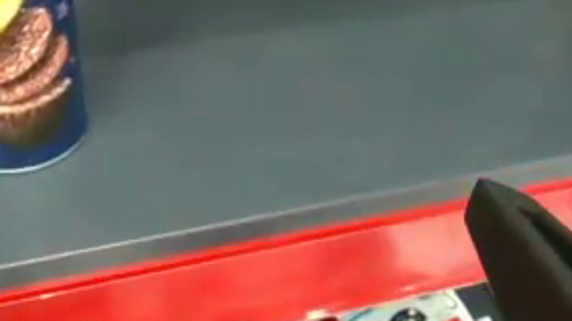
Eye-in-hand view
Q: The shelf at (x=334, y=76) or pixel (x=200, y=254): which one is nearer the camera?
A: pixel (x=200, y=254)
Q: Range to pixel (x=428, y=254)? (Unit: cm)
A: 30.8
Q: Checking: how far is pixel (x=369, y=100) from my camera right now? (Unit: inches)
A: 13.9
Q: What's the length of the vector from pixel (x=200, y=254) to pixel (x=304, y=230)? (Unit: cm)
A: 4.6
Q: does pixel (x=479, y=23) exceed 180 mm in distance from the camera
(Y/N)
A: Y
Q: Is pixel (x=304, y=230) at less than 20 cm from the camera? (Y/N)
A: N
